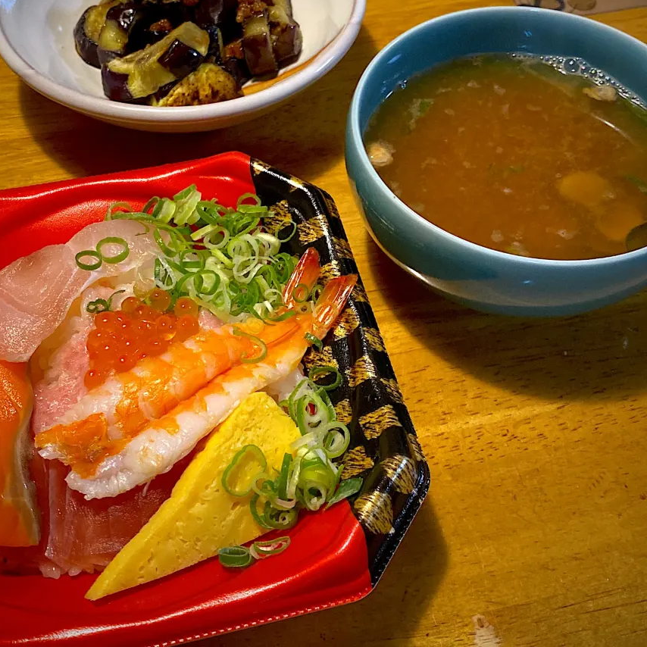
distance from the chopped green onion at column 234, row 466 to the cooked shrimp at column 207, row 404 is roughly 19 millimeters
The camera's distance to the chopped green onion at column 234, row 466 comes out to 257 millimeters.
Along its longest axis, the egg omelet slice at column 203, row 501 measures 71 millimeters.
The actual distance between the eggplant dish at column 185, row 29 and the egg omelet slice at column 203, row 501 is close to 186 millimeters.
Lengthwise, the cooked shrimp at column 207, row 404 comes in at around 96 millimeters.
